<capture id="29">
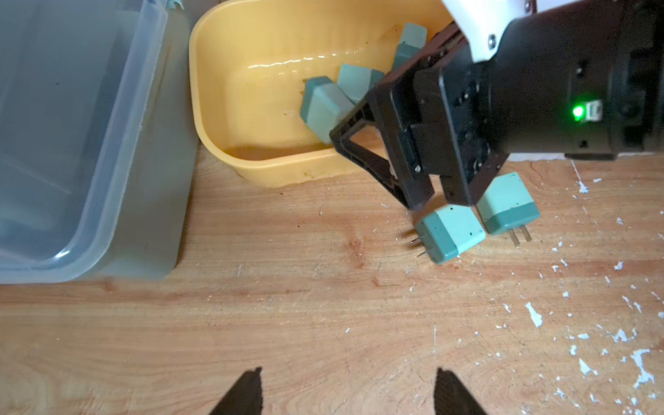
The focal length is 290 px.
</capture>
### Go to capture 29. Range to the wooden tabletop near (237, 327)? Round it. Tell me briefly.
About 24 cm.

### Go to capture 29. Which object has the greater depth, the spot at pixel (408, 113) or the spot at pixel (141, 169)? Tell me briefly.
Looks like the spot at pixel (141, 169).

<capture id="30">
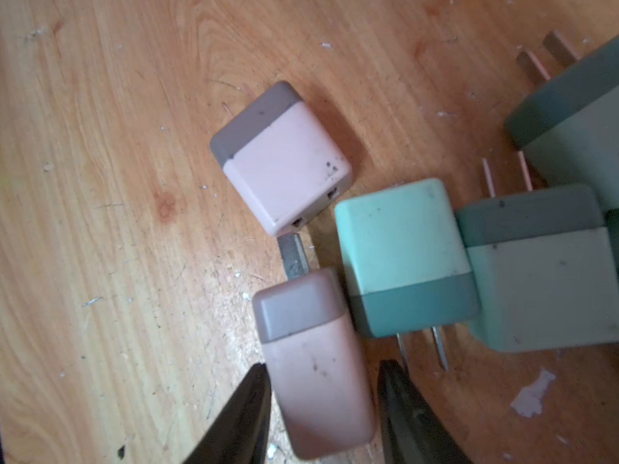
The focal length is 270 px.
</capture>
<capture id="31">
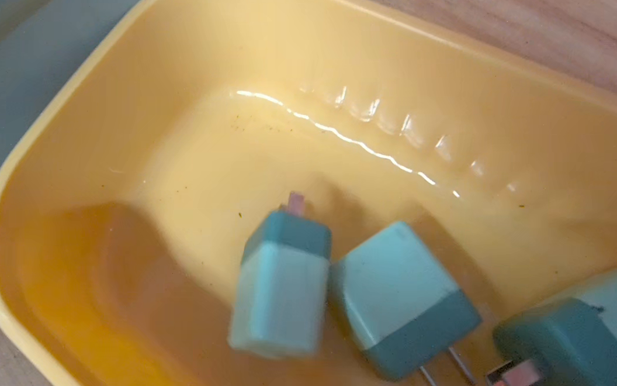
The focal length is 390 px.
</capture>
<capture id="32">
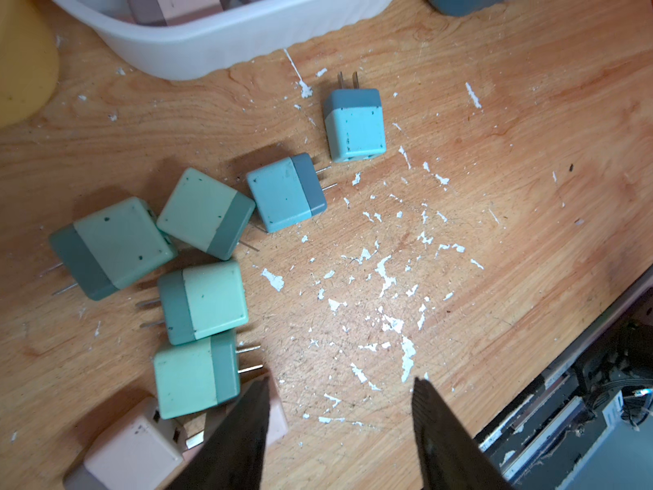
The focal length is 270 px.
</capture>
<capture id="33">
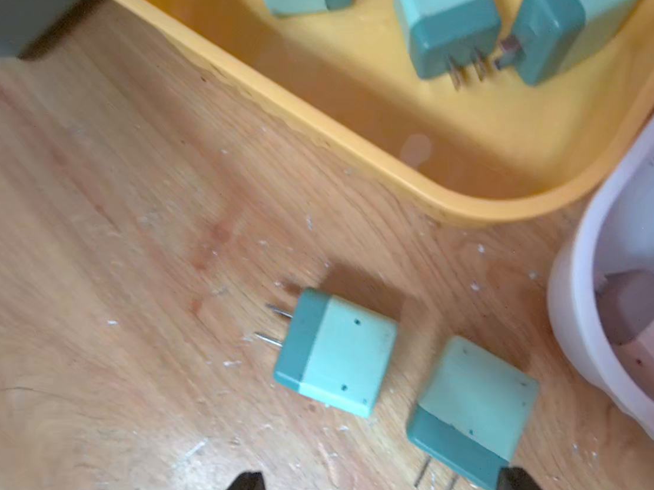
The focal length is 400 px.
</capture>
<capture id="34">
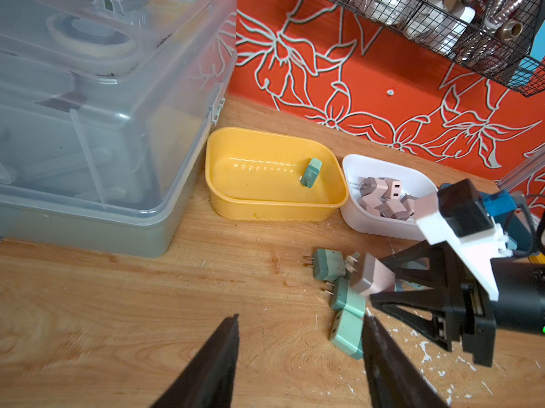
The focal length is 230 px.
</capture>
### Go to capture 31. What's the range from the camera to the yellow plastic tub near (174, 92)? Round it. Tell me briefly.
The depth is 20 cm.

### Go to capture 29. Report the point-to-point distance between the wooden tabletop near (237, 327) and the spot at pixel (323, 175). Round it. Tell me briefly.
~14 cm

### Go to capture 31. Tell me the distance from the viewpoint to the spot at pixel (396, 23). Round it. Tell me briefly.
About 16 cm.

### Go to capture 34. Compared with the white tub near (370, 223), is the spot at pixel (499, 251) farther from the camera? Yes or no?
no

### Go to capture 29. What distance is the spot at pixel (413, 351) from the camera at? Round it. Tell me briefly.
The depth is 24 cm.

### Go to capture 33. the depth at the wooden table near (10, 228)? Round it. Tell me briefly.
Depth: 24 cm.

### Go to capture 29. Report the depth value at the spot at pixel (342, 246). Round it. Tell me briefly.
Maybe 27 cm.

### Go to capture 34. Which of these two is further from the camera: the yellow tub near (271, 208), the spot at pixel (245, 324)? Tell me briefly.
The yellow tub near (271, 208), it's more distant.

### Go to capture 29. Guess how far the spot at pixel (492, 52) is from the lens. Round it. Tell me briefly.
Around 12 cm.

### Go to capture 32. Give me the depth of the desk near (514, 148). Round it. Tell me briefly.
It's 29 cm away.

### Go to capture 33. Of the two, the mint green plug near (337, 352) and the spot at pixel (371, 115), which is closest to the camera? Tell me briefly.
The mint green plug near (337, 352) is the nearer one.

